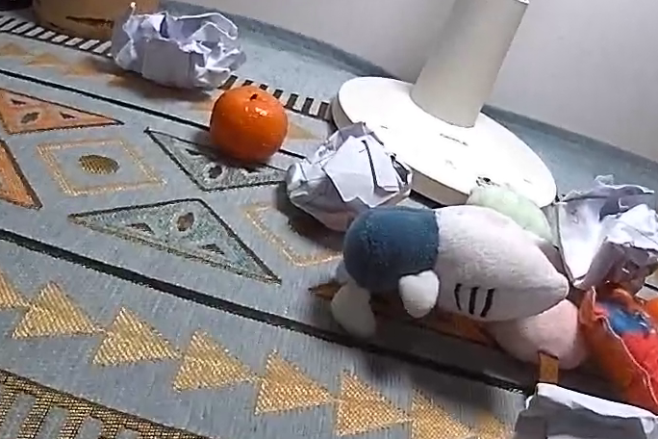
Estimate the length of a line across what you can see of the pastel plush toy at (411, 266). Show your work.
True size ~ 7.5 cm
Endpoints: (337, 276), (543, 251)
Apparent size = sqrt((543 - 337)**2 + (276 - 251)**2) = 208 px
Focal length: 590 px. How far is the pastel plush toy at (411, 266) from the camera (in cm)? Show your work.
Depth = focal length * true size / apparent size = 590 * 7.5 / 208 = 21.3 cm
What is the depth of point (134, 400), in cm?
16.7
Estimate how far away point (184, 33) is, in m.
0.321
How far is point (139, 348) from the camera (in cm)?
18.3
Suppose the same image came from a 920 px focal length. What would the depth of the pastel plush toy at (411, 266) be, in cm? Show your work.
Depth = focal length * true size / apparent size = 920 * 7.5 / 208 = 33.2 cm
